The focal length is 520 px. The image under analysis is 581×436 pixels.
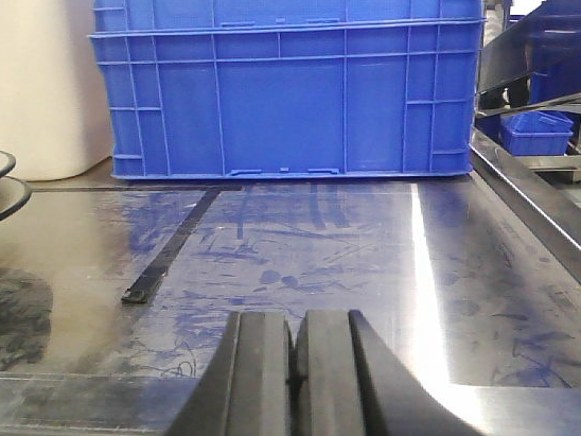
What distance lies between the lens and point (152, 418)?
231 mm

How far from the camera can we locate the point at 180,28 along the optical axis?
0.549 meters

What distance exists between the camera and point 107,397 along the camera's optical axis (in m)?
0.247

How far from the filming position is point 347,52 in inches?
21.29

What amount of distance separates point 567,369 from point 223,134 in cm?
41.7

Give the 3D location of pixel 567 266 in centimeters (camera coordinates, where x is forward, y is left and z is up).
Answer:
(37.0, -19.4, -3.4)

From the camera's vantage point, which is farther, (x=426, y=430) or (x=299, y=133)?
(x=299, y=133)

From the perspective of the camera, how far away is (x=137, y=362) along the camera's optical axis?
28.9cm

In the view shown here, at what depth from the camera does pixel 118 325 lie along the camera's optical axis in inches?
12.77

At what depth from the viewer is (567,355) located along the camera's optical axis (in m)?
0.284

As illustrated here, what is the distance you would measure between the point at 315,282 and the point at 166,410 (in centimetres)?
15.7

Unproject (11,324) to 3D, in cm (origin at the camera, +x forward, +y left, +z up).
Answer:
(32.7, 17.3, -6.6)

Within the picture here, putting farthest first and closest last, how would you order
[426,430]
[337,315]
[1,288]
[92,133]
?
[92,133], [1,288], [337,315], [426,430]

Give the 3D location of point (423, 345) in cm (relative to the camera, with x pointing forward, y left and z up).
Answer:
(29.6, -7.5, -7.1)

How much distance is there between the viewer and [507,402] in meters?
0.233

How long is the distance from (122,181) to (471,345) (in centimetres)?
45.1

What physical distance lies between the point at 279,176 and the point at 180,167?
114 millimetres

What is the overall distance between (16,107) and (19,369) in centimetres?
40.9

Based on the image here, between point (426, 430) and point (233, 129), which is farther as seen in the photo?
point (233, 129)

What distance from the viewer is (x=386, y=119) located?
56.2cm

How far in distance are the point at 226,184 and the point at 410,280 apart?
0.290 m

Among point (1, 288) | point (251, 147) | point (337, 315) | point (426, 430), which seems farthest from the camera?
point (251, 147)

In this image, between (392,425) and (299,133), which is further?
(299,133)
